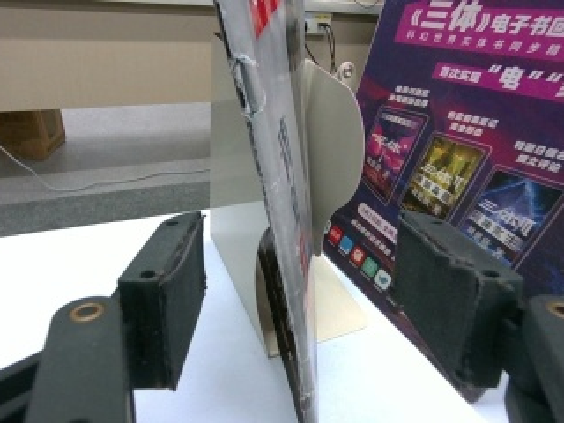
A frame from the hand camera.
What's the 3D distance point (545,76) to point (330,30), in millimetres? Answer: 1479 millimetres.
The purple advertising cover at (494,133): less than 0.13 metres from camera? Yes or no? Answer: No.
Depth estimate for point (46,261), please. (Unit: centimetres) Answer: 29.7 centimetres.
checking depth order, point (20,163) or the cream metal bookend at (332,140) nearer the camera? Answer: The cream metal bookend at (332,140).
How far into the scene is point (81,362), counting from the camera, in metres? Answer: 0.054 metres.
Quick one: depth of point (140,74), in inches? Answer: 53.4 inches.
